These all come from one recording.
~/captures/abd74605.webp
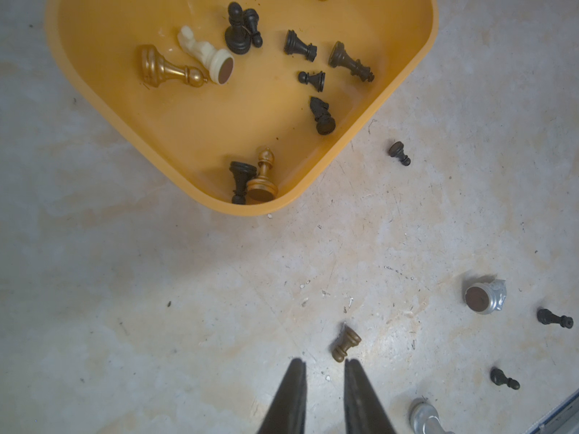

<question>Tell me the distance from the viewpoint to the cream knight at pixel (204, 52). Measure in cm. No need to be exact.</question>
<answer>Around 20 centimeters</answer>
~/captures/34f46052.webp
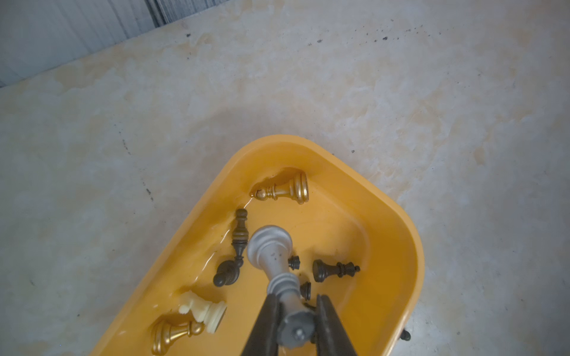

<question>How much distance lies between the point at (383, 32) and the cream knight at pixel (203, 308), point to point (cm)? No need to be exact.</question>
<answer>Around 34 centimeters</answer>
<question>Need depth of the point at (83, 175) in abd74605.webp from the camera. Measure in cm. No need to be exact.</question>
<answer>Around 19 centimeters</answer>
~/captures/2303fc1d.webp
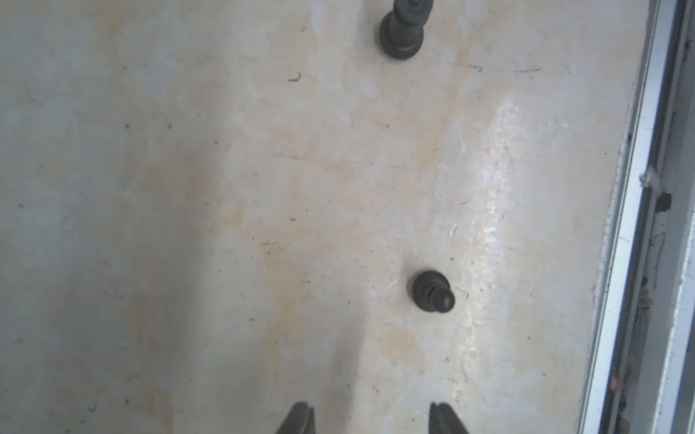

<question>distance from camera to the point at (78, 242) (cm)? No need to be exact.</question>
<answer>Around 13 centimeters</answer>
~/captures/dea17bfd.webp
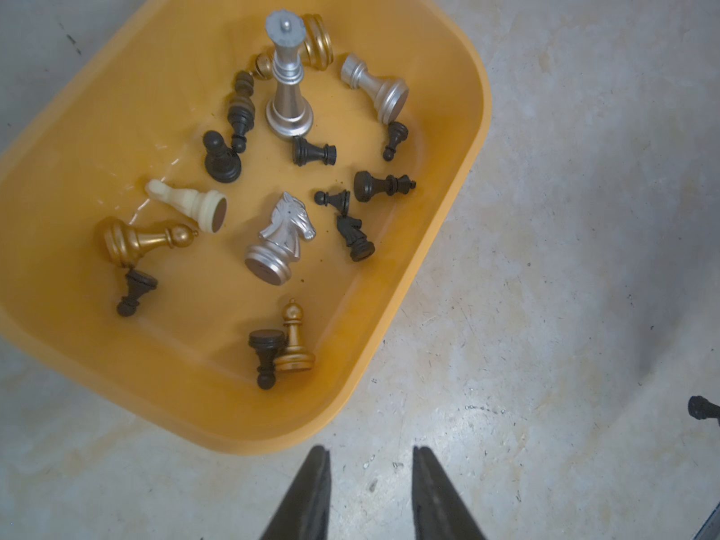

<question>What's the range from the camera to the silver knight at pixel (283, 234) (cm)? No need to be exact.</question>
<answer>Around 18 centimeters</answer>
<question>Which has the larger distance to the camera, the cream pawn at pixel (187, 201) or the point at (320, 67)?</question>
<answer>The point at (320, 67)</answer>
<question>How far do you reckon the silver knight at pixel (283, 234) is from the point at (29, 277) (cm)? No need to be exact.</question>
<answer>Around 11 centimeters</answer>
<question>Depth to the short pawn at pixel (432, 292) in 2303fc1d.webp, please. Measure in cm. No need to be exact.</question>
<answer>Around 12 centimeters</answer>
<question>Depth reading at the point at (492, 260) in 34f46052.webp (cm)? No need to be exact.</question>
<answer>Around 21 centimeters</answer>
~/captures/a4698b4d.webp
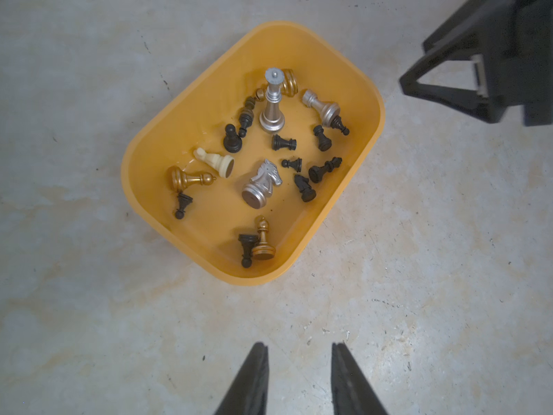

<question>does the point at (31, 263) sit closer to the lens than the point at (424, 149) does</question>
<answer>Yes</answer>
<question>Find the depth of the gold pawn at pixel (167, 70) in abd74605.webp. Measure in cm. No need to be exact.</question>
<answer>Around 20 centimeters</answer>
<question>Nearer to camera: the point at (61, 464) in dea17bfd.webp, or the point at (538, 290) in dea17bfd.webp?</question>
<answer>The point at (61, 464) in dea17bfd.webp</answer>
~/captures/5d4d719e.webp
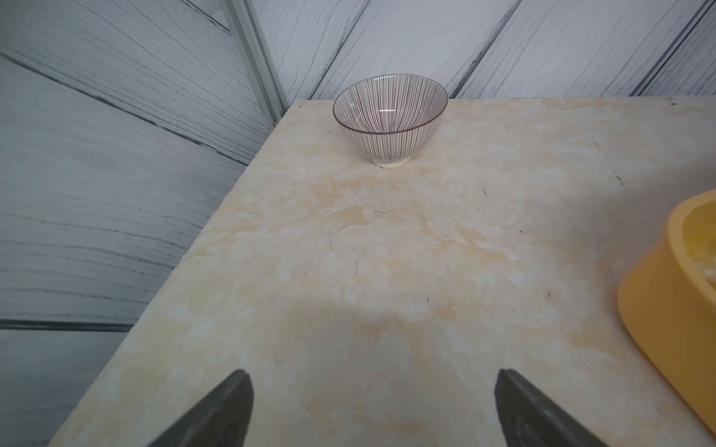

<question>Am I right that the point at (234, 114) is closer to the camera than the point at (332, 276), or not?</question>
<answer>No</answer>
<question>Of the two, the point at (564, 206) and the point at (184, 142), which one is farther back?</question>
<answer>The point at (184, 142)</answer>
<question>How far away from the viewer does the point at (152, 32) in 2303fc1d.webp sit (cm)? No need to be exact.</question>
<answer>Around 13 centimeters</answer>
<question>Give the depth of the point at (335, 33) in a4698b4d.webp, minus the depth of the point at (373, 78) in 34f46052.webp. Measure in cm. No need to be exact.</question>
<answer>12 centimeters</answer>
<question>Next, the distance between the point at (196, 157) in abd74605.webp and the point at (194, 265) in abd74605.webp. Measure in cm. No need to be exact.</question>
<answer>Around 8 centimeters</answer>
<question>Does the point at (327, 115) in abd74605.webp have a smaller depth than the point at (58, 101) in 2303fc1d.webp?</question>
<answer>No</answer>
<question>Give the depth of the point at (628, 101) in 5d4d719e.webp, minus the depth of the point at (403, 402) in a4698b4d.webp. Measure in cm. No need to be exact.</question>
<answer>8 centimeters</answer>
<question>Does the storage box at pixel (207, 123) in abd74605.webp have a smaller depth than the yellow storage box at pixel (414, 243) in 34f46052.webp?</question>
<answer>No</answer>
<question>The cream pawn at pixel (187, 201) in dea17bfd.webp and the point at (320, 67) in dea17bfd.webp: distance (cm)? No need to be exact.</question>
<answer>Around 13 centimeters</answer>
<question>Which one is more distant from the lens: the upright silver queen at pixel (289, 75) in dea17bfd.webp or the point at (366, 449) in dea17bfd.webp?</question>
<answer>The point at (366, 449) in dea17bfd.webp</answer>
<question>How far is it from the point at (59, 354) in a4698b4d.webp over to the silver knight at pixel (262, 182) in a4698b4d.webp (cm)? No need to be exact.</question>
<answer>Around 23 centimeters</answer>
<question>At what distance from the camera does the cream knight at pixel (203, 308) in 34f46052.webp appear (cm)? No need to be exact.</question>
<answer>Around 17 centimeters</answer>
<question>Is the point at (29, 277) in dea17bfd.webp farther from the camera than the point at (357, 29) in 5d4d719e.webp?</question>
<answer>No</answer>
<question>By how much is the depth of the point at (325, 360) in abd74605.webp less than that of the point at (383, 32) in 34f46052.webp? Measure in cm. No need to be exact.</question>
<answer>3 centimeters</answer>
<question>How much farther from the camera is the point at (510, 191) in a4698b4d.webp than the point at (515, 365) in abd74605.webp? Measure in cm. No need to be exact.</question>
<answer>8 centimeters</answer>
